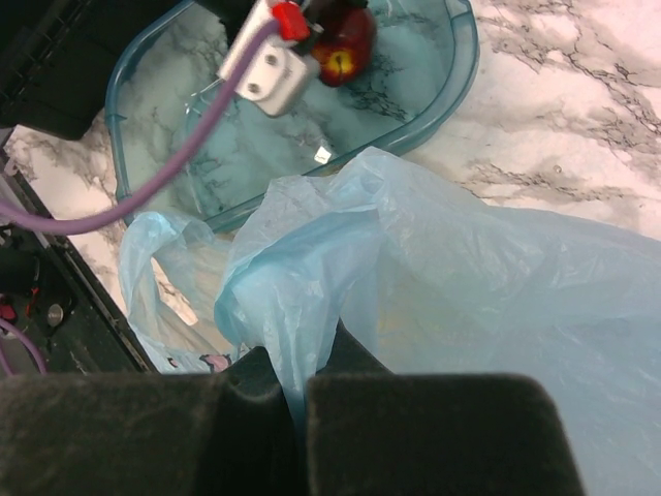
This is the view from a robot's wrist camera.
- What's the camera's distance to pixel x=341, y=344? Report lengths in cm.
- 9.5 centimetres
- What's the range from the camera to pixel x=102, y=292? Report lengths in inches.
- 20.6 inches
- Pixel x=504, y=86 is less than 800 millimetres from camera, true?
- Yes
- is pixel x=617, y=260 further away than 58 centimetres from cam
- No
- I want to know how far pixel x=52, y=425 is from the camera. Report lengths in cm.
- 3.1 centimetres
